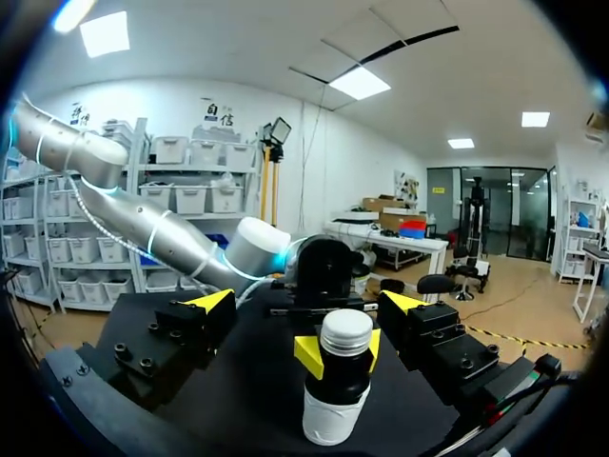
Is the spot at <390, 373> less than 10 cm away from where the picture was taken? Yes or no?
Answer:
No
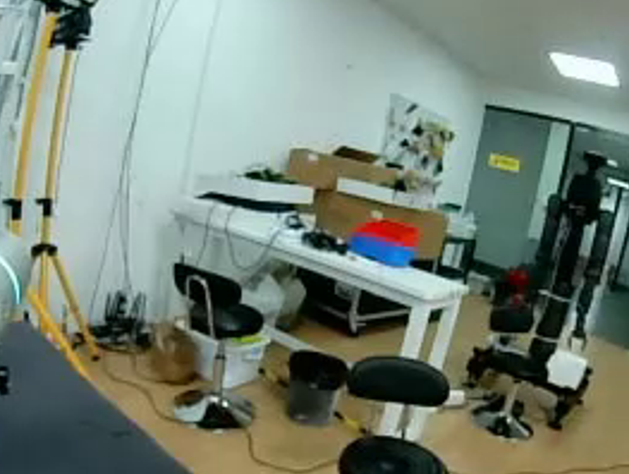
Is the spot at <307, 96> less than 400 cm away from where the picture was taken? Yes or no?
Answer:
Yes
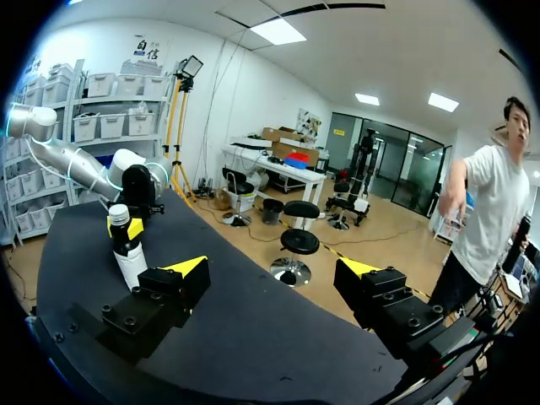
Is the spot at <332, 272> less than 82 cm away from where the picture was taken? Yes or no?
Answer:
No
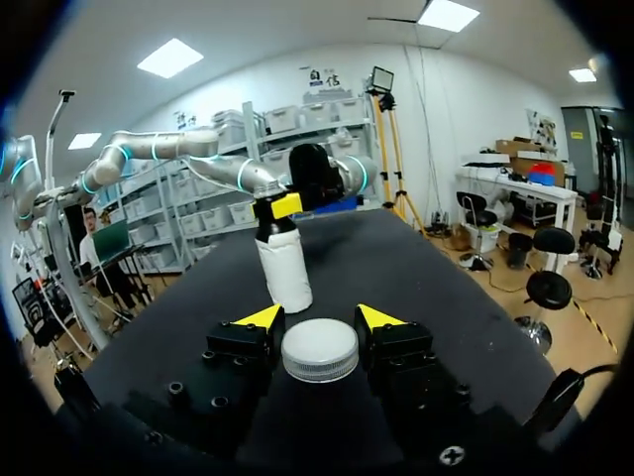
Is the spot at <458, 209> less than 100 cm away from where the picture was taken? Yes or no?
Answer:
No
